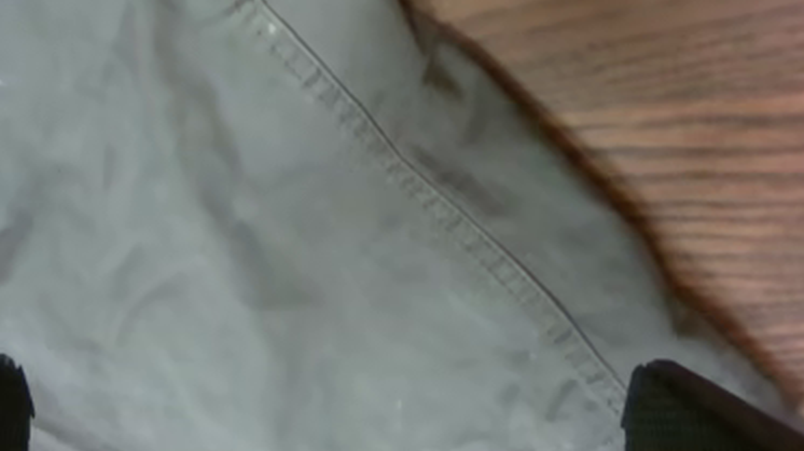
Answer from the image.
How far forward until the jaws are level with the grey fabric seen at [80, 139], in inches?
6.8
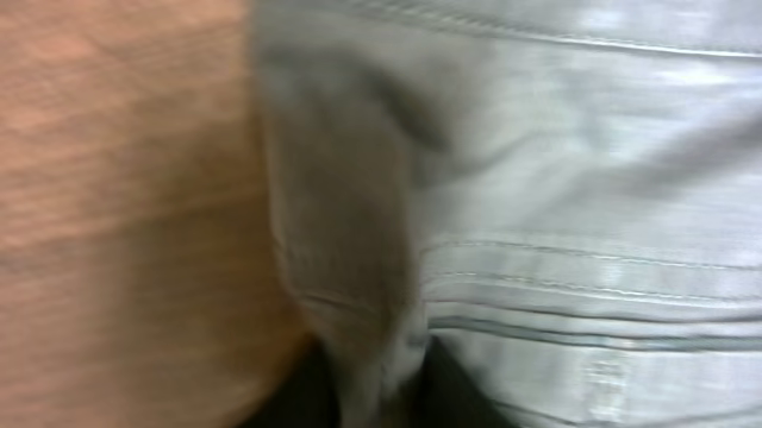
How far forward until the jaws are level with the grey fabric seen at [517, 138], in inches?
0.6
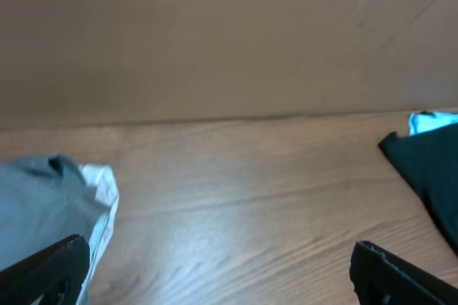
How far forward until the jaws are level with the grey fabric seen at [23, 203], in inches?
7.5
